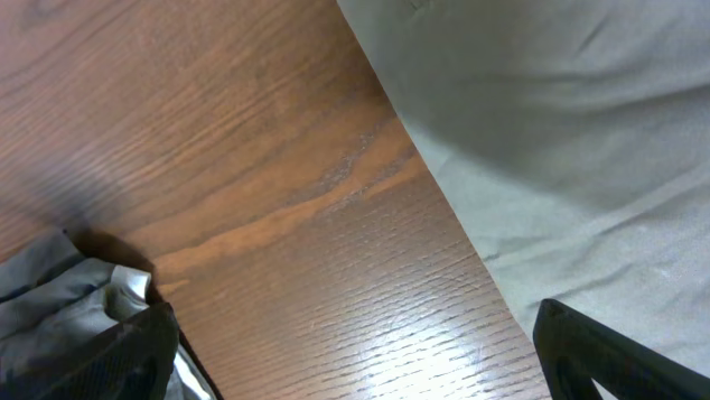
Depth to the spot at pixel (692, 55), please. 144 millimetres
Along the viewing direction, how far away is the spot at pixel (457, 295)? 196 millimetres
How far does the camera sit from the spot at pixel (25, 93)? 287 millimetres
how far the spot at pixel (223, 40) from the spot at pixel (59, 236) 200 millimetres
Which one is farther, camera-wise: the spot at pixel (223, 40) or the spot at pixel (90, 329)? the spot at pixel (90, 329)
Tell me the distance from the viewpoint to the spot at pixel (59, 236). 277 millimetres
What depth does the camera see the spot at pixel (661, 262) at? 157 millimetres
